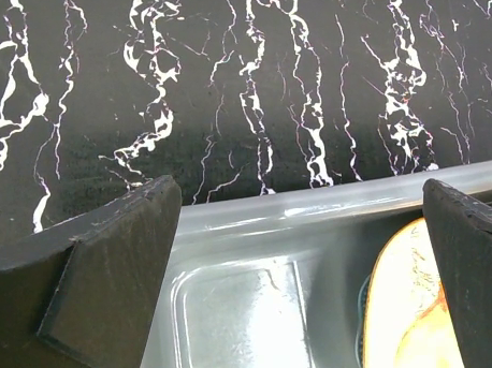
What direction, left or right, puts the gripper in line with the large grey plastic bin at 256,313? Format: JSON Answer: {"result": "left"}
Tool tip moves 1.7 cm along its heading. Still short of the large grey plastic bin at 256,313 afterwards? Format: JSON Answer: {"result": true}
